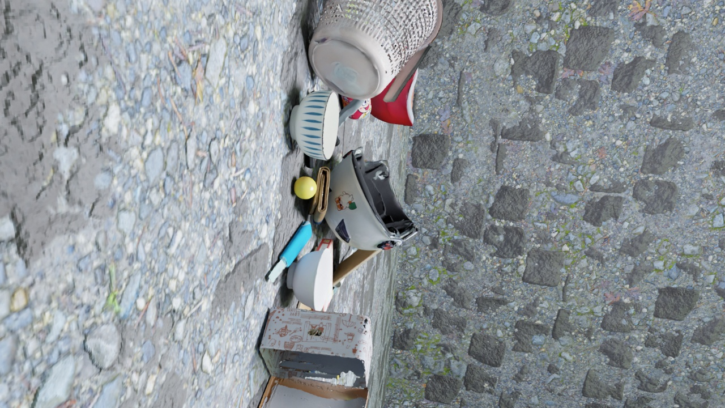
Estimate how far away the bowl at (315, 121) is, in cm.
87.7
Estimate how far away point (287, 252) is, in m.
0.914
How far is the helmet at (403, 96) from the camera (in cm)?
143.2
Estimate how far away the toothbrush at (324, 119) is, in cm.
103.2
